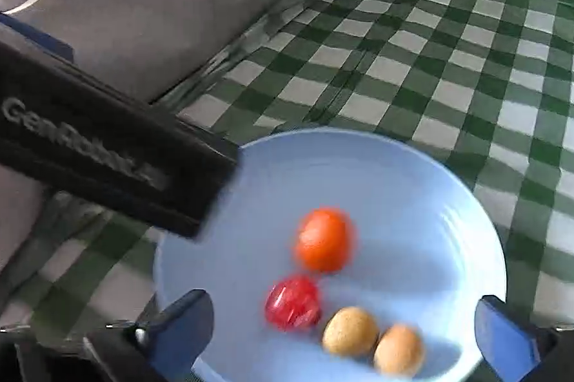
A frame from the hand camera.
Query: I need the light blue plate at pixel (427, 256) at the red fruit at pixel (294, 299). Do I move it left or right in the picture?
Result: left
Query: Relative to the photo, should the smaller orange fruit at pixel (323, 247) be pushed down or up so it arrives at the tan round fruit at pixel (351, 332)?
Result: down
Query: Going by the picture alone, is the tan round fruit at pixel (351, 332) up or down from the light blue plate at pixel (427, 256)? One word.
Result: down
Query: Hey, can you tell me if the red fruit at pixel (294, 299) is narrower than 0.5in? Reply YES or NO.
Result: NO
